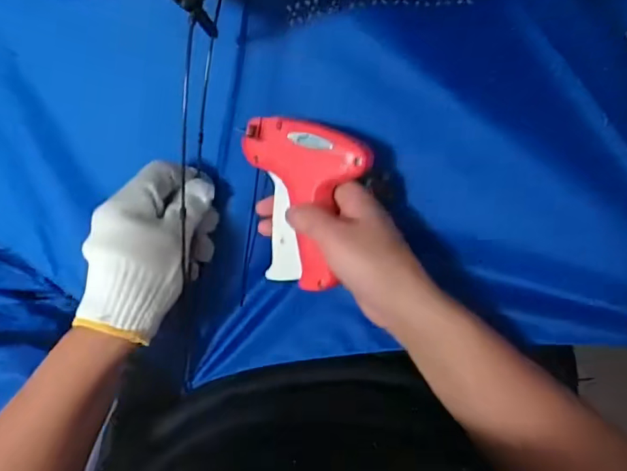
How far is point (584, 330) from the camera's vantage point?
0.316 m

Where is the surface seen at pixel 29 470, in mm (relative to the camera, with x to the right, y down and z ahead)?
(-170, 141, 292)

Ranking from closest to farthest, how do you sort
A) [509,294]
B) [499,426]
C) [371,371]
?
[499,426]
[509,294]
[371,371]

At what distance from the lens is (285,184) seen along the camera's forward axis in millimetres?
352

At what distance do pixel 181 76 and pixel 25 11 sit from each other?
0.136 meters

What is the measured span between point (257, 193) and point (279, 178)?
3.4 cm

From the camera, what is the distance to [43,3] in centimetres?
39.0

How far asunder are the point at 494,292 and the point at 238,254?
19.8 centimetres

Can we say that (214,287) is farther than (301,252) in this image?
Yes

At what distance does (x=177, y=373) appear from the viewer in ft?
1.292

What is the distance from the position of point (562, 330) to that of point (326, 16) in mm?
273

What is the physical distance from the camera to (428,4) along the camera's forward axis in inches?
13.72

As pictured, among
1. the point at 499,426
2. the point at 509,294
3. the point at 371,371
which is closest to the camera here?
the point at 499,426

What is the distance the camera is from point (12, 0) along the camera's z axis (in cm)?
39.2

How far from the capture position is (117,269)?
12.81 inches

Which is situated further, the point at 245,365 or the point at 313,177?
the point at 245,365

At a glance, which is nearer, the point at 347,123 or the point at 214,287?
the point at 347,123

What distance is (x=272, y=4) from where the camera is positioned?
35.8 centimetres

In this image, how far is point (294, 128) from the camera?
343mm

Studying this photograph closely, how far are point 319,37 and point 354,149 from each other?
9.4 centimetres

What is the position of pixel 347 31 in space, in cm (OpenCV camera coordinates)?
(2.5, -14.7, 35.0)

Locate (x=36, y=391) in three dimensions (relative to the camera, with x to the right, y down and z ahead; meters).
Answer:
(-0.179, 0.101, 0.314)

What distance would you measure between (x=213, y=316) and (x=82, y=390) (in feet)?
0.378
